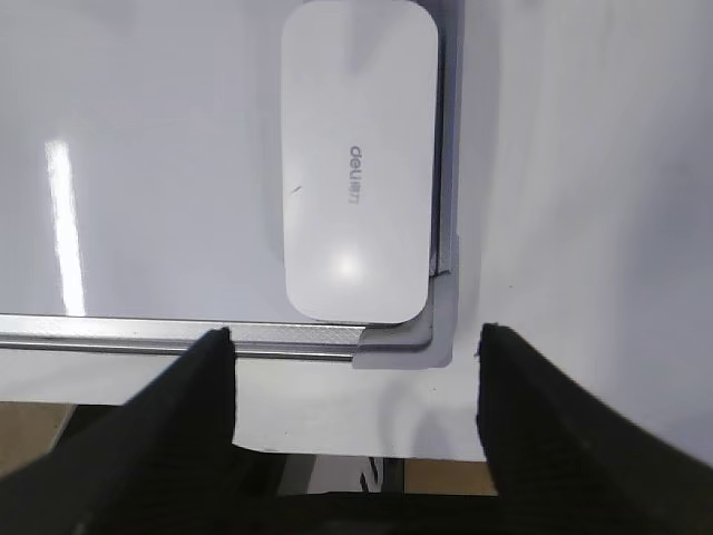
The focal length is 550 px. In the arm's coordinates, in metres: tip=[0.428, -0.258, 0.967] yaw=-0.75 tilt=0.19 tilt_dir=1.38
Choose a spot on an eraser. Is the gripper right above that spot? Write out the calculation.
Eraser: at (360, 156)
Spot straight below the gripper: (376, 241)
Error right in the image: about -0.007 m
Error up in the image: about 0.035 m
Image right, in the arm's axes = (cos(yaw), sin(yaw)) = (cos(-0.75), sin(-0.75)) = (0.732, -0.682)
Image up, in the arm's axes = (-sin(yaw), cos(yaw)) = (0.682, 0.732)
Move = error right * image right + error up * image up = -0.007 * (0.732, -0.682) + 0.035 * (0.682, 0.732) = (0.019, 0.030) m
Target = tip + move = (0.428, -0.258) + (0.019, 0.030) = (0.447, -0.228) m
Length of the move = sqrt(0.019^2 + 0.030^2) = 0.036 m
Lined up (within 0.02 m)? 0.036 >= 0.02, so no
